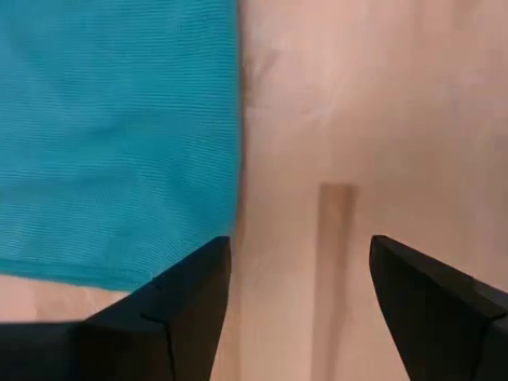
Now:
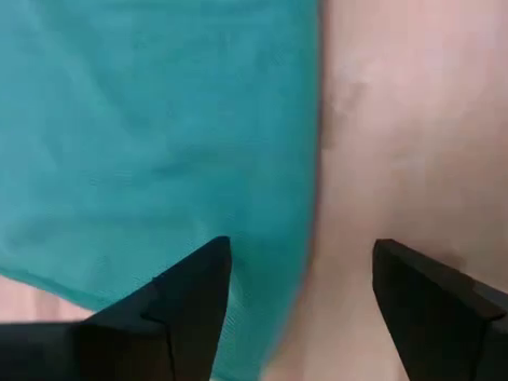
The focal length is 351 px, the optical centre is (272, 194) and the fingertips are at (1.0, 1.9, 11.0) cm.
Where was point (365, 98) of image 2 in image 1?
[275, 64]
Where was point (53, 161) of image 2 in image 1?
out of view
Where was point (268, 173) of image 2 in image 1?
[199, 129]
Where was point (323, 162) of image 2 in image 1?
[246, 118]
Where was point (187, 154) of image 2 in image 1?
[117, 117]
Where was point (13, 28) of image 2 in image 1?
out of view
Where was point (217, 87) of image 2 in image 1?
[146, 52]
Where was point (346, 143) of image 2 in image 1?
[264, 100]
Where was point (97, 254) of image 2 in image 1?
[30, 219]
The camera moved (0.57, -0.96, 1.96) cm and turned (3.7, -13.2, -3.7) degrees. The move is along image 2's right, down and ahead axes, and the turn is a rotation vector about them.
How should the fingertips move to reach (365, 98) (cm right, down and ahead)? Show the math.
Same point in image 1: (275, 64)
Lens distortion: small
With the camera's turn undone = (275, 64) rotated by (-3.7, 13.2, 3.7) degrees = (364, 89)
Parallax in y = 89 - 98 = -9 px, too small to triangulate
Estimated depth ≈ 10.9 cm
Right of the camera = (x - centre x) · depth / focal length = (365 - 272) · 10.9 / 351 = 2.9 cm
Down from the camera = (y - centre y) · depth / focal length = (98 - 194) · 10.9 / 351 = -3.0 cm
Offset = (right, down, depth) - fingertips = (2.9, -3.0, 10.9) - (1.0, 1.9, 11.0) = (1.9, -4.9, -0.1) cm
Would the fingertips close on that exact spot? no
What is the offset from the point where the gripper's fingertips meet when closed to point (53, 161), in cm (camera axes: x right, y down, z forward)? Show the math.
Same point in image 1: out of view, so can't triangulate
Estimated depth ≈ 15.1 cm
Right of the camera ≈ -9.6 cm
Down from the camera ≈ -1.5 cm
Offset = (right, down, depth) - fingertips = (-9.6, -1.5, 15.1) - (1.0, 1.9, 11.0) = (-10.6, -3.4, 4.1) cm
Would the fingertips close on that exact spot? no
